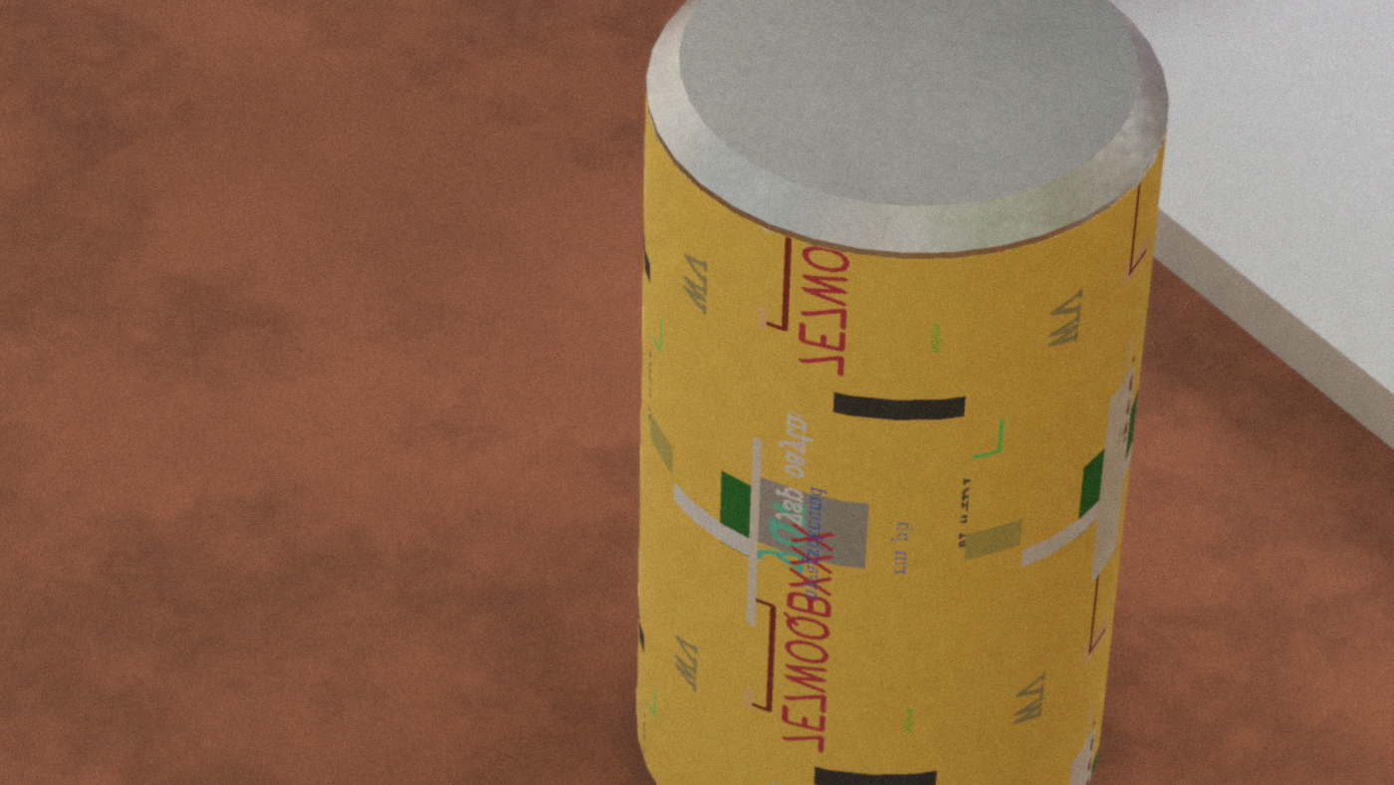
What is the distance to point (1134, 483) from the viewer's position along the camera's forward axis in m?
0.694

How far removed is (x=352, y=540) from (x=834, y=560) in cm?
12.0

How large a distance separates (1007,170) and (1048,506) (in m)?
0.052

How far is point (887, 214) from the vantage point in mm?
549

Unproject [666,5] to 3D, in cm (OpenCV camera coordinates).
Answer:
(-0.5, -6.7, 78.4)

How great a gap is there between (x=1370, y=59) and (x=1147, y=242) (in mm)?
197

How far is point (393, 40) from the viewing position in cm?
77.5

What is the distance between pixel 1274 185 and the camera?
733 mm

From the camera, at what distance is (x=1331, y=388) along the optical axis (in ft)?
2.323

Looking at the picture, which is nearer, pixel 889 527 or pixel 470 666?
pixel 889 527

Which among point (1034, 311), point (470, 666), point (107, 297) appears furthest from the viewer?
point (107, 297)

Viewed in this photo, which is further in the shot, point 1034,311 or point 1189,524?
point 1189,524

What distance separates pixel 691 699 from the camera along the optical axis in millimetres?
616

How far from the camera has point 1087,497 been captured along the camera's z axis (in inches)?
23.25

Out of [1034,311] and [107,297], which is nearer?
[1034,311]

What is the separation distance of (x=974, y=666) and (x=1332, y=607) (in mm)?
96

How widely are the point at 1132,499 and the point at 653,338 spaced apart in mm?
128

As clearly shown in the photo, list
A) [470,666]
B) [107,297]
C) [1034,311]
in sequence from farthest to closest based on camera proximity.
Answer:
[107,297] > [470,666] > [1034,311]

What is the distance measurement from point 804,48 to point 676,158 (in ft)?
0.080

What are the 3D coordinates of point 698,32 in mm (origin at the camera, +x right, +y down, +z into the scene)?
(0, -46, 574)

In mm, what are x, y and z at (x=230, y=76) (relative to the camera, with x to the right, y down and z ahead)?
(-79, -53, 767)

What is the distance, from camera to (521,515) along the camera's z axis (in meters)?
0.686

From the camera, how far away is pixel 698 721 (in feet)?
2.024
